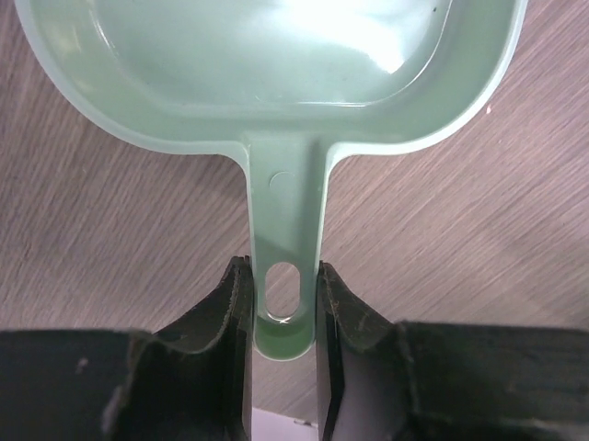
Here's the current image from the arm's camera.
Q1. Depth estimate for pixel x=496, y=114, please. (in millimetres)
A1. ~158 mm

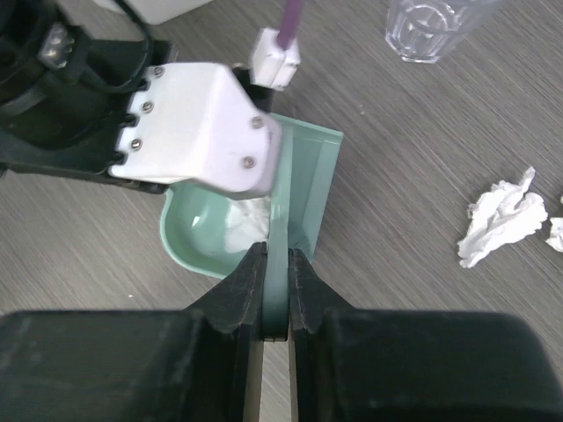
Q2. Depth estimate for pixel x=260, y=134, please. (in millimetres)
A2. ~157 mm

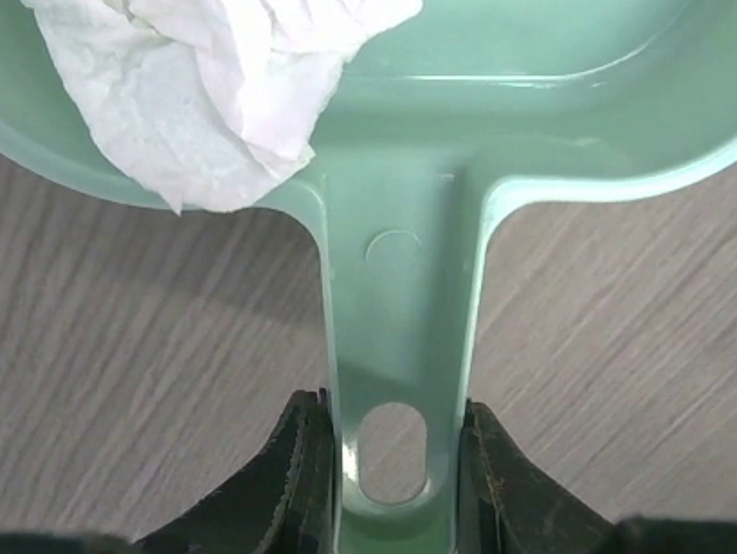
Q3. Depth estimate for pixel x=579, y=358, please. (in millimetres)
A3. ~188 mm

